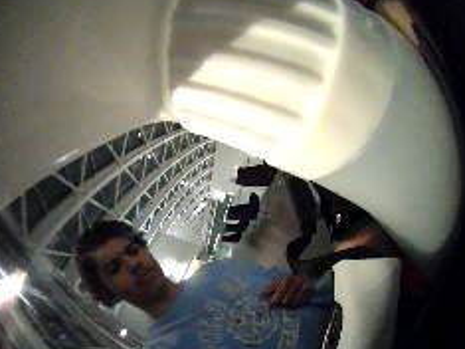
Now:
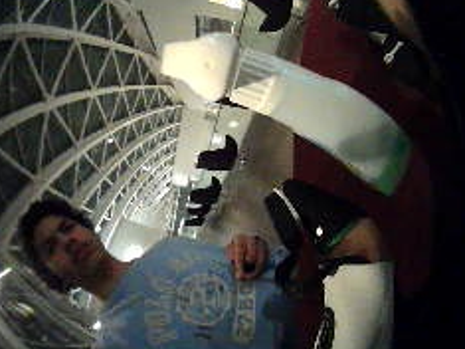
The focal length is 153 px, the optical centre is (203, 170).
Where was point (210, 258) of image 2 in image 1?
[260, 285]
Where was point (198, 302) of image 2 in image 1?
[248, 323]
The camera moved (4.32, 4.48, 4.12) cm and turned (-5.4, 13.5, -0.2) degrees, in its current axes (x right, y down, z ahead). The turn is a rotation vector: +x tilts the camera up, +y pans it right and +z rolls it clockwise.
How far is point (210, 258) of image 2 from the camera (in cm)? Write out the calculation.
Match in image 1: (260, 285)
Lens distortion: too large to triangulate
Depth ~ 33.4 cm
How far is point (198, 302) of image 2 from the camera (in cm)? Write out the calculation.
Match in image 1: (248, 323)
Lens distortion: too large to triangulate
Depth ~ 23.3 cm
